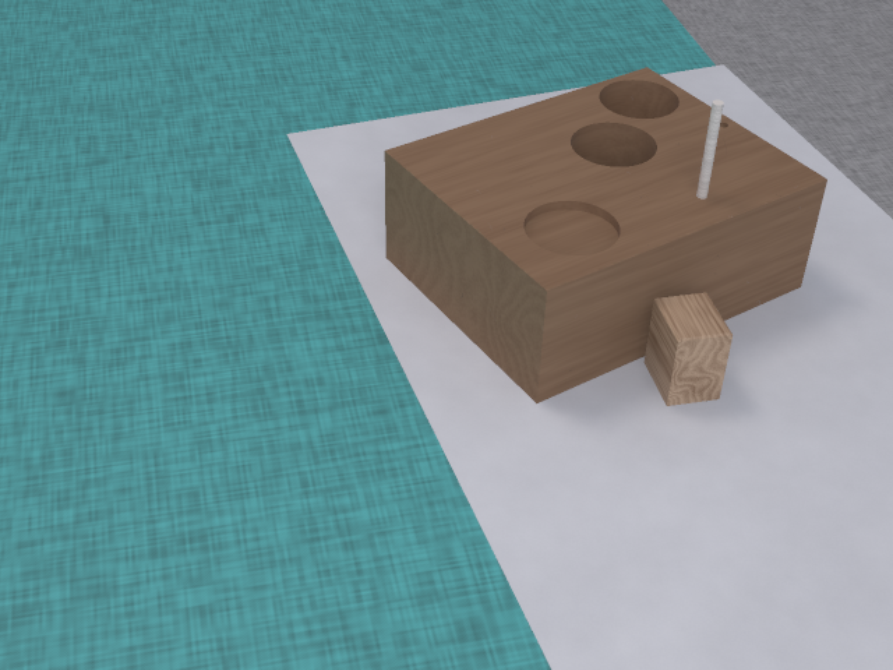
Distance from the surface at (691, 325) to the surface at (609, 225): 0.067 metres
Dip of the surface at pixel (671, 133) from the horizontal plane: 0°
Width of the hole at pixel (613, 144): 0.046 metres
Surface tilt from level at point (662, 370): 90°
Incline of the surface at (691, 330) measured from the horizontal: 1°
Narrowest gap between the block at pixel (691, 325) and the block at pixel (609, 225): 0.005 metres
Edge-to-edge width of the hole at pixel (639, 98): 0.045 metres
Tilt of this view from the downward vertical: 51°
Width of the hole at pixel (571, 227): 0.047 metres
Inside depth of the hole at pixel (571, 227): 0.005 metres
